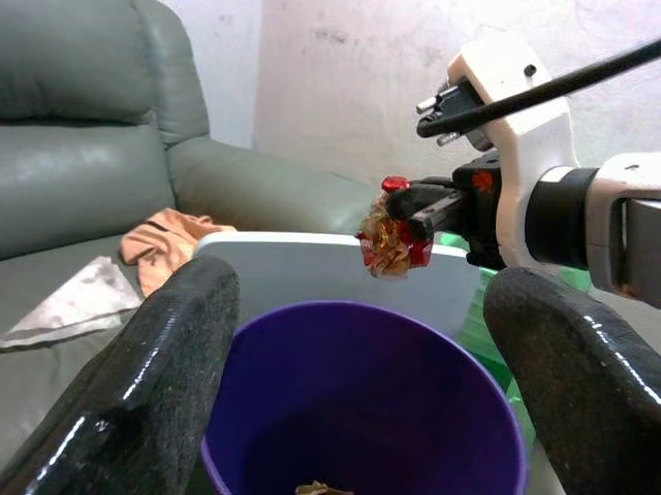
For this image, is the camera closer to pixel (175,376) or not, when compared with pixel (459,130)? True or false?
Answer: true
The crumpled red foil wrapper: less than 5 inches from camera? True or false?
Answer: false
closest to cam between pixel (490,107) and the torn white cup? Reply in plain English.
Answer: I don't see a torn white cup.
